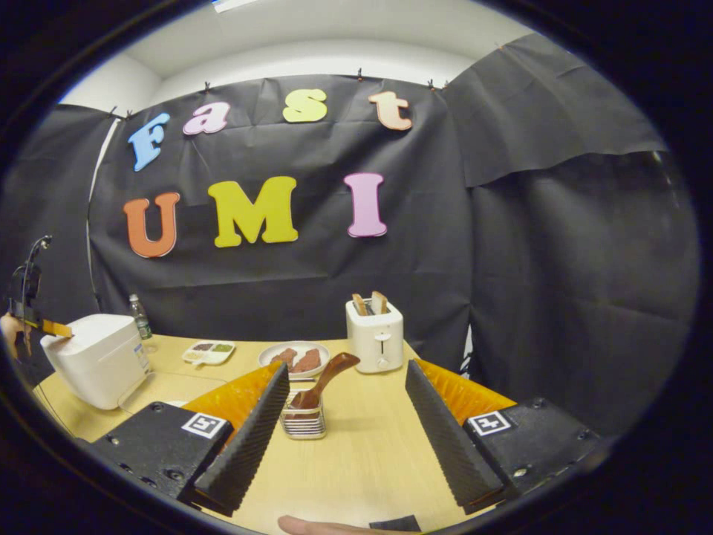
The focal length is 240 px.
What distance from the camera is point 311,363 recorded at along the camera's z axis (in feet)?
1.987

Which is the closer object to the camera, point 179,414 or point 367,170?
point 179,414

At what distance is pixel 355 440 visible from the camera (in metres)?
0.314

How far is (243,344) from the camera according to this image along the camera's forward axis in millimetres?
723

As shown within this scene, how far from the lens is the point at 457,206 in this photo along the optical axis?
3.094 ft

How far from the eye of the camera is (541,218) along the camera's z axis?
580mm

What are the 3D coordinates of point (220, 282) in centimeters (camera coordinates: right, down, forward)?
(-56.8, 7.1, 88.3)

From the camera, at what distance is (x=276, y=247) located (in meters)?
0.951

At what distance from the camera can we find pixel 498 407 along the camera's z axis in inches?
3.00

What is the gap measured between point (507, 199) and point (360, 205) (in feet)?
1.942

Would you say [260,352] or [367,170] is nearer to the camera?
[260,352]

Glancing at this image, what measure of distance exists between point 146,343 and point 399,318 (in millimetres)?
909

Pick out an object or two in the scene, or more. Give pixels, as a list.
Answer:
- wire holder [301, 419]

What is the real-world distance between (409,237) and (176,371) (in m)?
1.012

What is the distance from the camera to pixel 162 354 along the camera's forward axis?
1.818 feet

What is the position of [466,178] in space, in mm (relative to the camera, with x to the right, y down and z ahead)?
(501, -451, 923)

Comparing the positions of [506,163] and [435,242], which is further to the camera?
[435,242]

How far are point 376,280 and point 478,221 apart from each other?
1.718 ft
